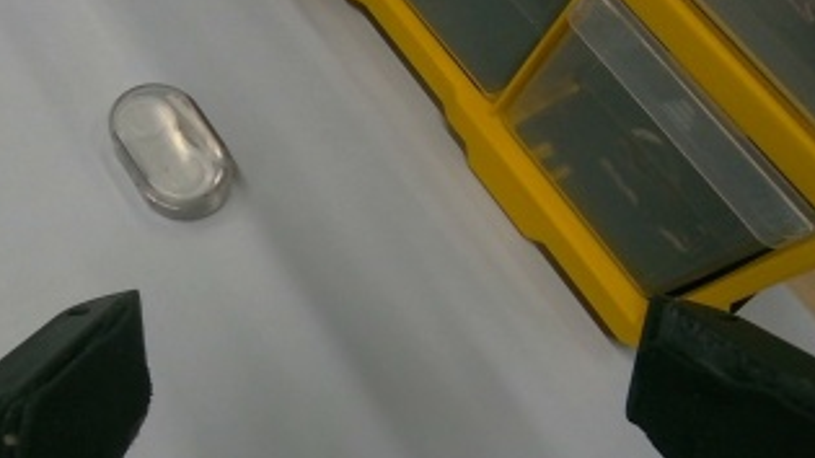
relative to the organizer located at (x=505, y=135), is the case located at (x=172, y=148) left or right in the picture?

Left

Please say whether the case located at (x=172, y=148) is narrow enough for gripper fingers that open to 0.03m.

No

